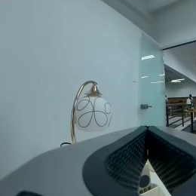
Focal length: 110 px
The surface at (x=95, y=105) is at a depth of 36cm.
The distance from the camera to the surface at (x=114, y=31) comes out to 152cm.
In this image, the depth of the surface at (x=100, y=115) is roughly 36cm.
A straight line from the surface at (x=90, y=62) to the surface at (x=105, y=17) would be 74cm long.
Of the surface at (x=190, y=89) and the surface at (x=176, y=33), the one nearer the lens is the surface at (x=176, y=33).
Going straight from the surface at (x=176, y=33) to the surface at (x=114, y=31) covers 159cm.
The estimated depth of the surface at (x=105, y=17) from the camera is 142cm.
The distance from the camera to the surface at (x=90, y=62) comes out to 134cm.
